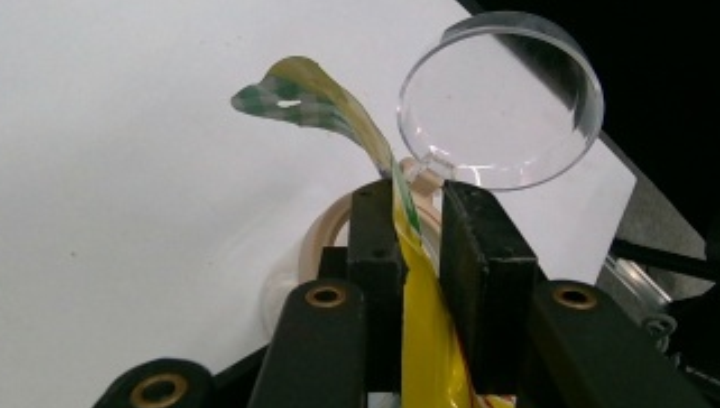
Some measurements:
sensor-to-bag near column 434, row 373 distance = 8.1cm
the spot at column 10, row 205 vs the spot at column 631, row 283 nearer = the spot at column 10, row 205
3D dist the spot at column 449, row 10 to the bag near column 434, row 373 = 42.0cm
